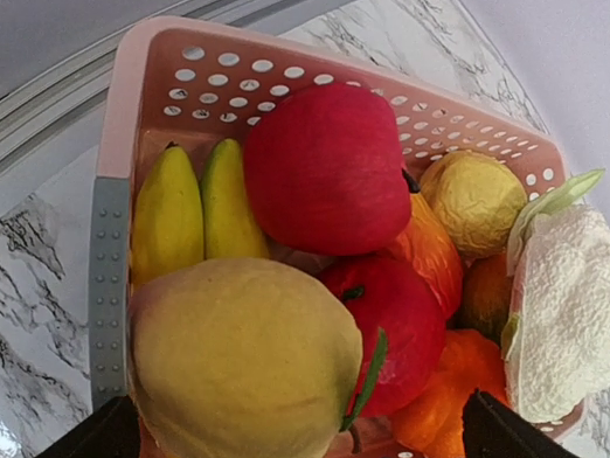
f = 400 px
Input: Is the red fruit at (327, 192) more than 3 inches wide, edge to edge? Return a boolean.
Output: False
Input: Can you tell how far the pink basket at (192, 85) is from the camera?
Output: 6.6 inches
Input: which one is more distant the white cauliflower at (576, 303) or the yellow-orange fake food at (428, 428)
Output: The yellow-orange fake food
